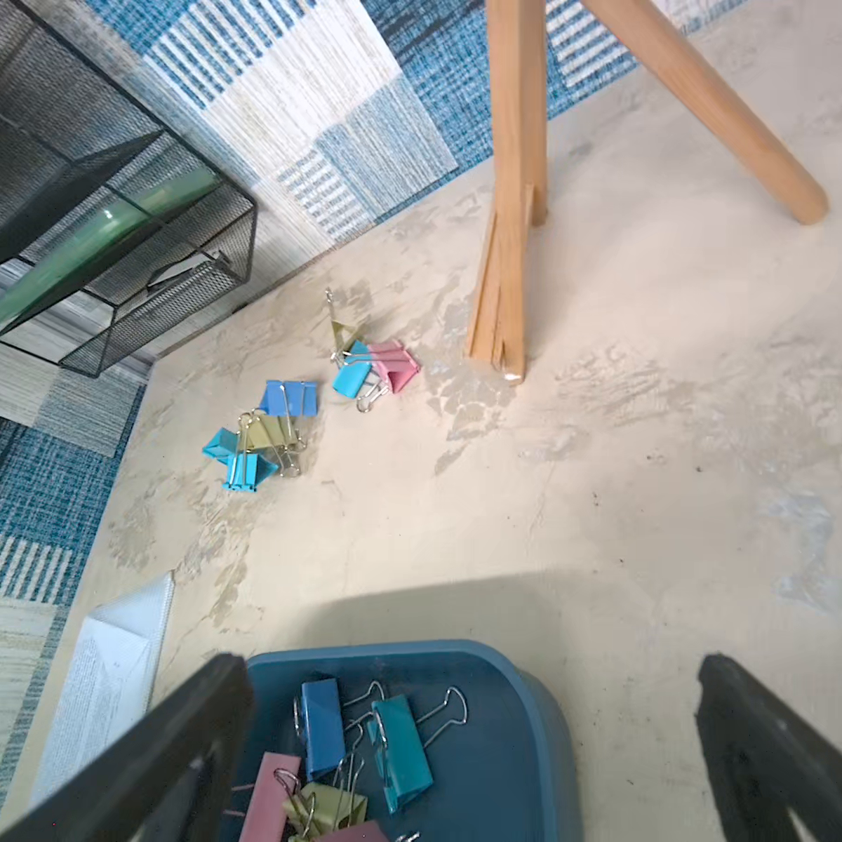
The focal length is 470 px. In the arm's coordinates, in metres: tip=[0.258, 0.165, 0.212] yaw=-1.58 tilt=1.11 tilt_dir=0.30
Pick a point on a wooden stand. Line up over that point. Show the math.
Wooden stand: pixel (518, 68)
Going straight down, the gripper lands at: (675, 718)
Gap right in the picture ≈ 0.019 m (measured in the arm's xy plane; from this camera angle, the point appears left of the landing spot)
Gap up in the picture ≈ 0.228 m
Picture right, in the arm's axes = (cos(yaw), sin(yaw)) = (cos(-1.58), sin(-1.58)) = (-0.009, -1.000)
Picture up, in the arm's axes = (-sin(yaw), cos(yaw)) = (1.000, -0.009)
Move = gap right × picture right + gap up × picture up = 0.019 × (-0.009, -1.000) + 0.228 × (1.000, -0.009) = (0.228, -0.021) m
New position = tip + move = (0.258, 0.165) + (0.228, -0.021) = (0.486, 0.144) m
Length of the move = √(0.228² + (-0.021)²) = 0.229 m
Lined up to begin with (within 0.02 m)? 0.229 ≥ 0.02, so no
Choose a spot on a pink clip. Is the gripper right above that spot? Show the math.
Pink clip: pixel (396, 366)
Going straight down, the gripper lands at: (675, 718)
Gap right in the picture ≈ -0.184 m
Gap up in the picture ≈ 0.260 m
Picture right, in the arm's axes = (cos(yaw), sin(yaw)) = (cos(-1.58), sin(-1.58)) = (-0.009, -1.000)
Picture up, in the arm's axes = (-sin(yaw), cos(yaw)) = (1.000, -0.009)
Move = gap right × picture right + gap up × picture up = -0.184 × (-0.009, -1.000) + 0.260 × (1.000, -0.009) = (0.262, 0.182) m
New position = tip + move = (0.258, 0.165) + (0.262, 0.182) = (0.520, 0.347) m
Length of the move = √(0.262² + 0.182²) = 0.319 m
Lined up (within 0.02 m)? 0.319 ≥ 0.02, so no
